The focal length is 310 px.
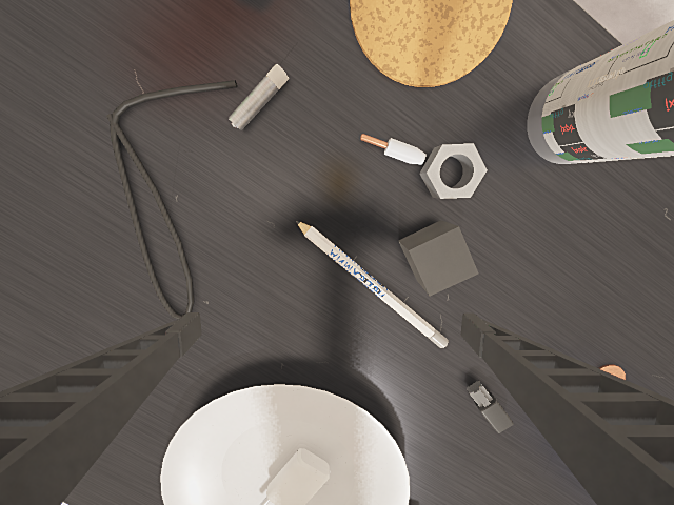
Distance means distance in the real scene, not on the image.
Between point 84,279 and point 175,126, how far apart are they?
0.424ft

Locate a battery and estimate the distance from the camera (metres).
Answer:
(258, 97), 0.187 metres

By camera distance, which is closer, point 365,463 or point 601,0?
point 365,463

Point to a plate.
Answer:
[268,438]

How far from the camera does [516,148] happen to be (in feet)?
0.666

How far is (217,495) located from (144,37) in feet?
1.118

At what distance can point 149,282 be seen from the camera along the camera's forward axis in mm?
224

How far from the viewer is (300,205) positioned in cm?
21.2

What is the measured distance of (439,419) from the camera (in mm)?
249

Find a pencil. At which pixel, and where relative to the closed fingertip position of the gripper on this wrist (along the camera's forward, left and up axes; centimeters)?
[373,284], offset (9.1, -2.7, 0.7)

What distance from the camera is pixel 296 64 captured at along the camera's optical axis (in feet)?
0.632

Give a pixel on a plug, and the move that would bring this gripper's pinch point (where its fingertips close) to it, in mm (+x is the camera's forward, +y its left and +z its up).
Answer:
(397, 149), offset (69, -40, 93)

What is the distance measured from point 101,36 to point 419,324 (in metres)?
0.276

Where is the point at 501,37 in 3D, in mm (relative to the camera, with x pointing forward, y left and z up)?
(189, -100, 131)

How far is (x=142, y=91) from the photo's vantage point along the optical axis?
19.6 centimetres

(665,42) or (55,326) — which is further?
(55,326)

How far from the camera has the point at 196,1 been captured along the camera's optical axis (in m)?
0.185

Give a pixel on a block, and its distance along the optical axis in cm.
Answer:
(438,257), 18.6 cm

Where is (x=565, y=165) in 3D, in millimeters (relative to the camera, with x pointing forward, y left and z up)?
(205, -151, 58)

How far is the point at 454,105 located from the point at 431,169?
0.047 m

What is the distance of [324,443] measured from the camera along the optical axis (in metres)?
0.249

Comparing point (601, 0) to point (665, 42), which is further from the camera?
point (601, 0)

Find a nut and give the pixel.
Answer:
[469, 173]
